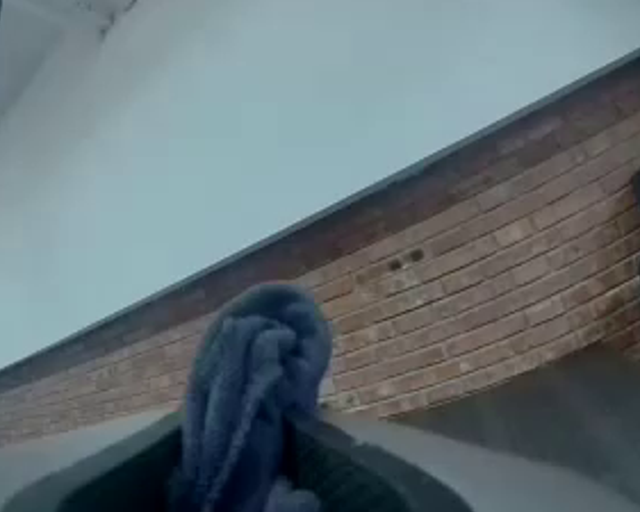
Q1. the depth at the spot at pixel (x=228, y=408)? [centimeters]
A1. 8.7 cm

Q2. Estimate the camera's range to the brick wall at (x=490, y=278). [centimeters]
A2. 98.9 cm

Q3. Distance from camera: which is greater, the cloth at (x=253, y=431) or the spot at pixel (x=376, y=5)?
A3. The spot at pixel (x=376, y=5)

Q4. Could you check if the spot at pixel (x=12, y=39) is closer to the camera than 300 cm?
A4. Yes

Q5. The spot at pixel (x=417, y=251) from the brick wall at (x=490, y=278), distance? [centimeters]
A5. 22.5 cm

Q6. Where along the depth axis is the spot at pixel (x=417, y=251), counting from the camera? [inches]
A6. 41.4 in

